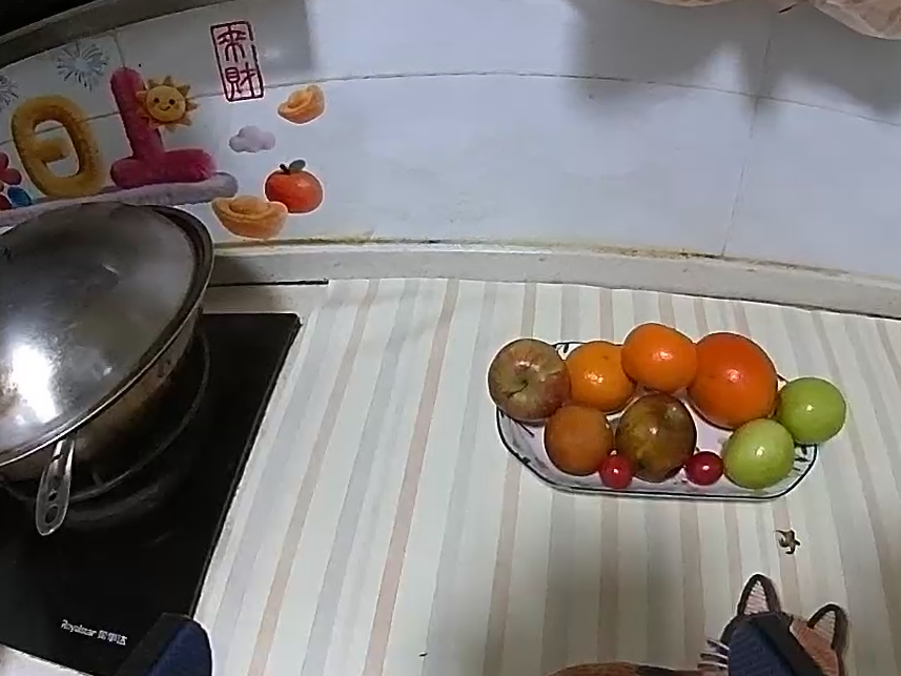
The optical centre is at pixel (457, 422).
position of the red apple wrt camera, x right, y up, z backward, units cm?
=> (4.8, 4.1, -48.6)
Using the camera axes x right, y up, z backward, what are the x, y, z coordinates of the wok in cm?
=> (-28.6, 6.5, -38.6)
